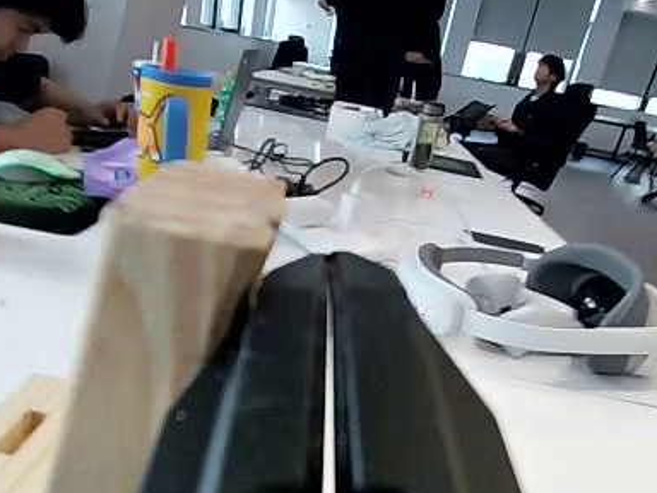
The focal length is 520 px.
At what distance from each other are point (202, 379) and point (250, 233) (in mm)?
24

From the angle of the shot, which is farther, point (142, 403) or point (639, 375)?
point (639, 375)

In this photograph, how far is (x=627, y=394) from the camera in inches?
19.82

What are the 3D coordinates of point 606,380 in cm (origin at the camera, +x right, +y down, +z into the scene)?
(27.5, 13.3, 52.1)

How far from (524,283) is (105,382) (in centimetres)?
61.4

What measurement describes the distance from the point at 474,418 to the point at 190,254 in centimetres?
4.5

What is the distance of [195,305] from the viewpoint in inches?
3.05

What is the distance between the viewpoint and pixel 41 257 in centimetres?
53.9

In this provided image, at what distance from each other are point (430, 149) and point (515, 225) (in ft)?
1.423

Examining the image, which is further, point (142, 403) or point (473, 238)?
point (473, 238)

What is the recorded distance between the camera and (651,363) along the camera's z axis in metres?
0.503

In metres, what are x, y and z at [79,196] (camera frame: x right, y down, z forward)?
(-0.358, -0.072, 0.738)

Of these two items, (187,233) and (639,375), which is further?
(639,375)

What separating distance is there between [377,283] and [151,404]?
41 mm

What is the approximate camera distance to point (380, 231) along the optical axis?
82.2 centimetres

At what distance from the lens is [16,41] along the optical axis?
945 mm

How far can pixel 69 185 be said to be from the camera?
0.770m

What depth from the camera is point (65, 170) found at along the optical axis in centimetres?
76.8

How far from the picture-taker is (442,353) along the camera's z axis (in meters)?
0.070

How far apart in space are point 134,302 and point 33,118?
980mm

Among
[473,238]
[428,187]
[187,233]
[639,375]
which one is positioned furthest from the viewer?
[428,187]

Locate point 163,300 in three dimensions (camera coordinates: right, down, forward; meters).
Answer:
(-0.025, 0.008, 0.078)

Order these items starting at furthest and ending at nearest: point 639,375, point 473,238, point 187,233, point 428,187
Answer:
point 428,187
point 473,238
point 639,375
point 187,233
